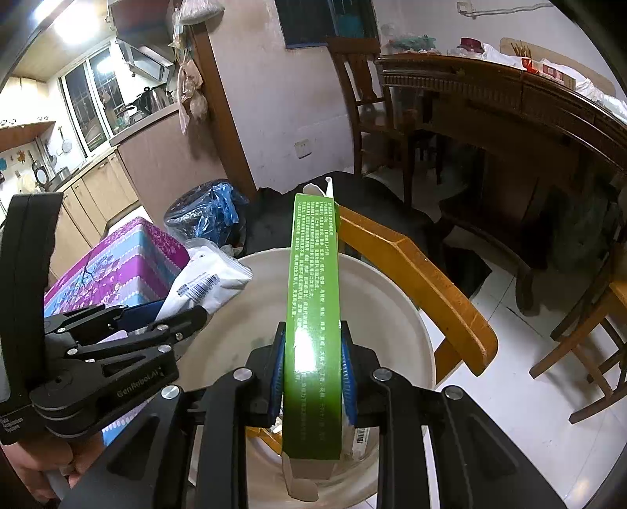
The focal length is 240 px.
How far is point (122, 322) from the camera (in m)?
0.14
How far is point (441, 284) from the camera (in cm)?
19.2
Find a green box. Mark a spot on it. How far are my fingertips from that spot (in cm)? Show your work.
Where the fingertips would meet: at (314, 334), depth ≈ 12.9 cm
Green box: at (312, 373), depth ≈ 9.6 cm
Ahead = object depth − fingertip depth = 9.6 − 12.9 = -3.3 cm
Right of the fingertips ≈ -0.1 cm
Down from the fingertips ≈ 0.9 cm
Straight-line distance = √(ahead² + right² + down²) = √((-3.3)² + (-0.1)² + 0.9²) = 3.4 cm
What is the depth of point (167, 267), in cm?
55.1
